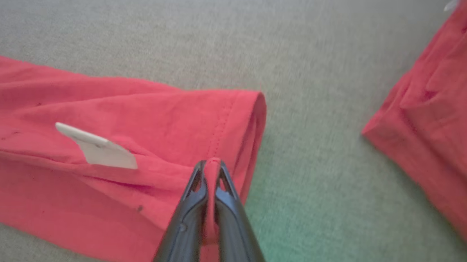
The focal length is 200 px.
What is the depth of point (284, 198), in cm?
12.9
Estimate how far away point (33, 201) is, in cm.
14.6
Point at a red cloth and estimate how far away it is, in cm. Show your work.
Pixel: (97, 209)
Edges: (76, 251), (105, 77)
Size in pixels = √((105 − 76)² + (251 − 77)²) = 176 px
Physical size ≈ 12.9 cm
Depth = focal length × physical size / size in pixels = 200 × 12.9 / 176 = 14.7 cm
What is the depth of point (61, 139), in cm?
14.2
